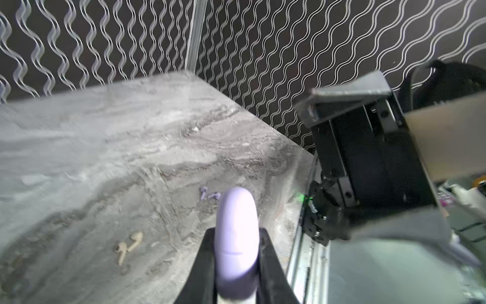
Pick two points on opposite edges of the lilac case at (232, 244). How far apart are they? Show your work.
Actual span ≈ 2.0 cm
Opposite edges: (213, 244), (259, 245)
Apparent span = √((259 − 213)² + (245 − 244)²) = 46 px
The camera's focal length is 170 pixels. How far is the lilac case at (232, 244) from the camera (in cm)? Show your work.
Depth = focal length × actual span / apparent span = 170 × 2.0 / 46 = 7.4 cm
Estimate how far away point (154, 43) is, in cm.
67.2
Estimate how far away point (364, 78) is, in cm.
12.3
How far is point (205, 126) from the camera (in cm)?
59.0
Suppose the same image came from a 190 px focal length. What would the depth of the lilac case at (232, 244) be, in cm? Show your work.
Depth = focal length × actual span / apparent span = 190 × 2.0 / 46 = 8.3 cm
